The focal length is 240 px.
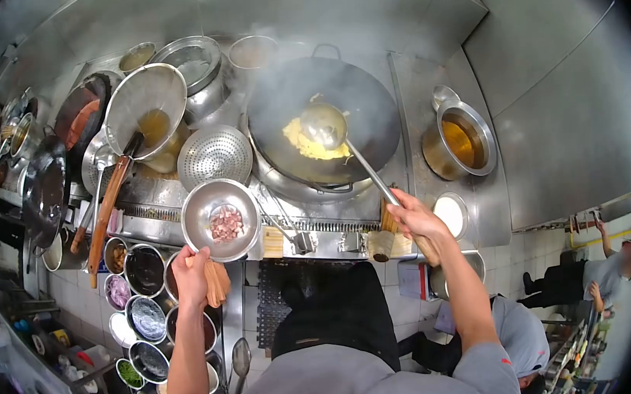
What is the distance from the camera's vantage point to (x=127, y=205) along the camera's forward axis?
0.663 m

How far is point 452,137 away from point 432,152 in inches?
4.21

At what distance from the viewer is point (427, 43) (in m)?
0.842

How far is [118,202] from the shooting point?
0.660m

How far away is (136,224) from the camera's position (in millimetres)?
611

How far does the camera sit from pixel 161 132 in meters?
0.535

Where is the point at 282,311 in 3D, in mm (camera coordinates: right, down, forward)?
(-197, 694, 1301)

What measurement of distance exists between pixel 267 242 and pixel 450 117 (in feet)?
2.591

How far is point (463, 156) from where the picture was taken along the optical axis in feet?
2.468

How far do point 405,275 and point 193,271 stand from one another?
1.392 metres

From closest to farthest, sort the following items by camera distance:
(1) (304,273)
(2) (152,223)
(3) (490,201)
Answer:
(2) (152,223) → (3) (490,201) → (1) (304,273)

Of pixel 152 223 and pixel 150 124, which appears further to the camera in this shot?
pixel 152 223

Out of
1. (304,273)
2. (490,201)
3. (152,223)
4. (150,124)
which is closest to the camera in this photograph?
(150,124)

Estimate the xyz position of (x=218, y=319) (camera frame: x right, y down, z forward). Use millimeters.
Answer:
(-286, 366, 591)

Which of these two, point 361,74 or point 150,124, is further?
point 361,74

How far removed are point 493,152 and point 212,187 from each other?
0.902 meters

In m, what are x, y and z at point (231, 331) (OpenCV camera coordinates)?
(-0.419, 0.688, 1.007)

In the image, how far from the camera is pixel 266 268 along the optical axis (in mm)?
1357

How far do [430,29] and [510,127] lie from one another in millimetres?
545

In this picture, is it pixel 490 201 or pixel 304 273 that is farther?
pixel 304 273

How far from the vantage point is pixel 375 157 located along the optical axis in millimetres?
619

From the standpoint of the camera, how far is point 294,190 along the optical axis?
2.528ft

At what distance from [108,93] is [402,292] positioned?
6.416ft
